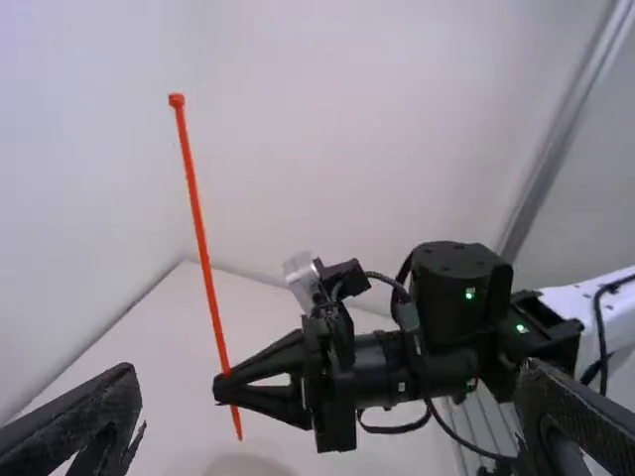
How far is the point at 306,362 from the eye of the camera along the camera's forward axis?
0.916 ft

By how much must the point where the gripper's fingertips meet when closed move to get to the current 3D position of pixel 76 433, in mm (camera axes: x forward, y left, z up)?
(-23, 47, -1)

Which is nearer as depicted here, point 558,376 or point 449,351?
point 558,376

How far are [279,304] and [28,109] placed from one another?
64.4 cm

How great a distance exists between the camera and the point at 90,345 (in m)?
0.685

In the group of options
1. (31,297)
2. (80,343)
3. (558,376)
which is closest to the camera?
(558,376)

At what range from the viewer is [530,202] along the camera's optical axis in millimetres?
870

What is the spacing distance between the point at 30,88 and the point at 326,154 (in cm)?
58.1

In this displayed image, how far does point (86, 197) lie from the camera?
1.956 ft

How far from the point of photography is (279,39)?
2.735 feet

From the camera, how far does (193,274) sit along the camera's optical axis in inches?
38.93

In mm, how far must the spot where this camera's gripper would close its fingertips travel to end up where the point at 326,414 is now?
193

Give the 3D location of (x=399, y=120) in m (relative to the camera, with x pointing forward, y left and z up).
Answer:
(0.871, -0.165, 0.273)

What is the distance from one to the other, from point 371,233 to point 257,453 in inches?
22.45

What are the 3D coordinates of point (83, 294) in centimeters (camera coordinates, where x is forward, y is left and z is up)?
(64.6, 40.8, -8.8)

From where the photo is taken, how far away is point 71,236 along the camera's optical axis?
1.912ft

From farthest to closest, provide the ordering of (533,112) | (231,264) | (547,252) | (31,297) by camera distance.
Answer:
1. (231,264)
2. (547,252)
3. (533,112)
4. (31,297)

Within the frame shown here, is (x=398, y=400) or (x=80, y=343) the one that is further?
(x=80, y=343)

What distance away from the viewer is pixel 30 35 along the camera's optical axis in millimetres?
434

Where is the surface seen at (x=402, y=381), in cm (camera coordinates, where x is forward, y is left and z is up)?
(28.7, -5.7, -10.4)

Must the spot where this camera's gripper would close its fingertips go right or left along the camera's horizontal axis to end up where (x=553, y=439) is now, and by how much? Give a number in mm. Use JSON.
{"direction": "right", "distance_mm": 48}

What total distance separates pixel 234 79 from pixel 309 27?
0.200 metres

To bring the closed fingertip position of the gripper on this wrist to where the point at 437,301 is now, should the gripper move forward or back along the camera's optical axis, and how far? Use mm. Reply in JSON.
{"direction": "forward", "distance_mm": 176}

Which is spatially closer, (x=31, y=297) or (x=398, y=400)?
(x=398, y=400)

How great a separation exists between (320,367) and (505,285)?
5.70 inches

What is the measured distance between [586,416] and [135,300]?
894mm

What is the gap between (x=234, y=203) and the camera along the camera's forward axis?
979 millimetres
